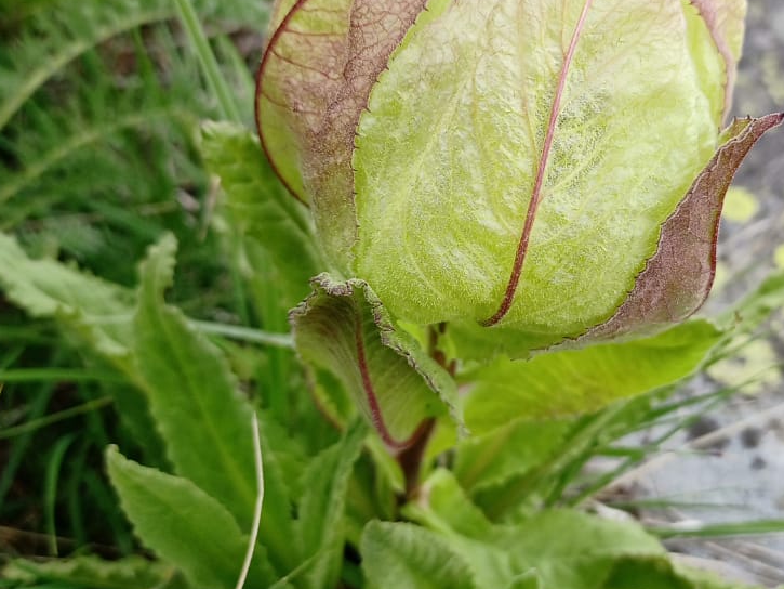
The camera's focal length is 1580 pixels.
Can you tell how far the serrated green leaf located at (202, 411) is from the camera?
Depth: 0.367 m.
What depth does the camera see point (194, 259) at?
It's roughly 0.458 m from the lens.
Between point (493, 152) and point (759, 437), which is nearer the lens?
Point (493, 152).
What's the distance between point (603, 159) and the serrated green leaf located at (202, 411)?
It's about 0.138 m.
